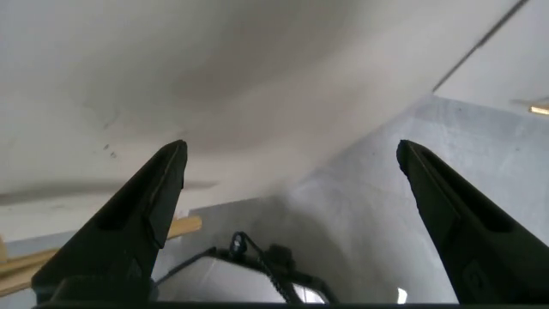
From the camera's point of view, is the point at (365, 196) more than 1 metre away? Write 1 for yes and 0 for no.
0
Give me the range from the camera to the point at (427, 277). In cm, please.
66.6 centimetres
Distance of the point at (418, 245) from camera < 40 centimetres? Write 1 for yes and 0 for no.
0
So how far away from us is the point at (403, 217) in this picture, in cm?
68.9 centimetres
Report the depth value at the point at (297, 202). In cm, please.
75.9 centimetres
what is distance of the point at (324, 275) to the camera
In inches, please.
28.7 inches
